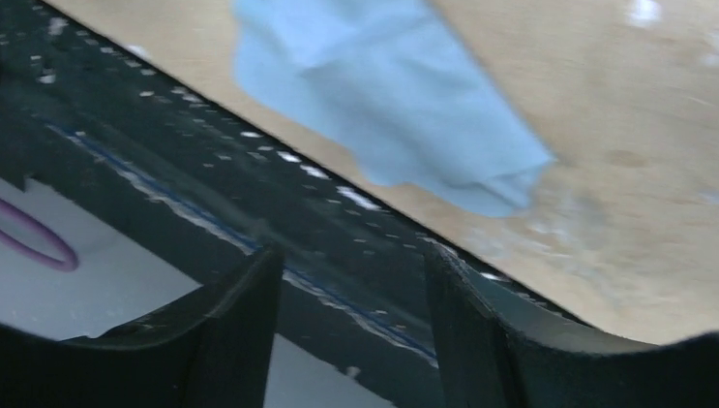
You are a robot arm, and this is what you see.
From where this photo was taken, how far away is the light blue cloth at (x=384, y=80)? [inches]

Approximately 6.1 inches

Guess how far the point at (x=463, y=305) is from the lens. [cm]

Approximately 9.9 centimeters

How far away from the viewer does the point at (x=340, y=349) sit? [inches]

Approximately 9.3 inches

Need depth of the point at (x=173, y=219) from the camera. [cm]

Approximately 23.0 centimeters

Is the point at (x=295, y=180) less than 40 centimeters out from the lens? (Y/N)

Y

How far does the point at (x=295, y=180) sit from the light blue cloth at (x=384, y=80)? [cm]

Approximately 6.8 centimeters

